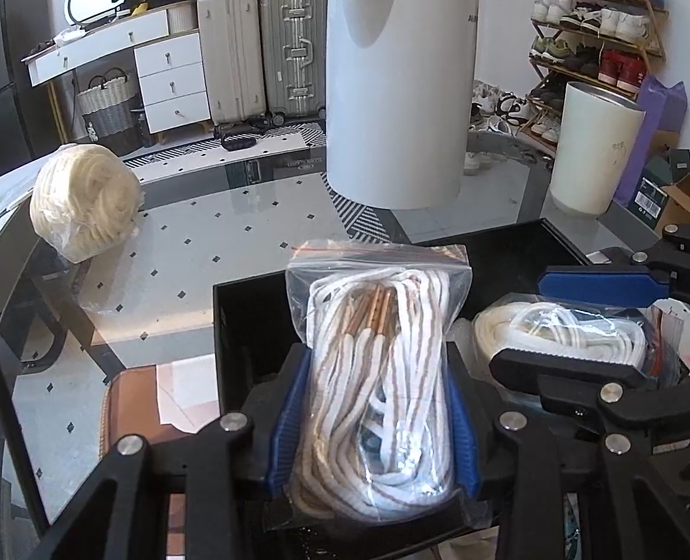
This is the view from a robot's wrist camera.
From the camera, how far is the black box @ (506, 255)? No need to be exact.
The black box @ (506, 255) sits about 18 centimeters away.

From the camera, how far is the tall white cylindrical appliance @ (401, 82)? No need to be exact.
The tall white cylindrical appliance @ (401, 82) sits about 25 centimeters away.

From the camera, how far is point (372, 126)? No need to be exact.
Point (372, 126) sits about 28 centimeters away.

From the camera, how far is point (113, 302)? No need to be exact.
Point (113, 302) sits about 24 centimeters away.

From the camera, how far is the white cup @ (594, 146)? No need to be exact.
The white cup @ (594, 146) sits about 25 centimeters away.

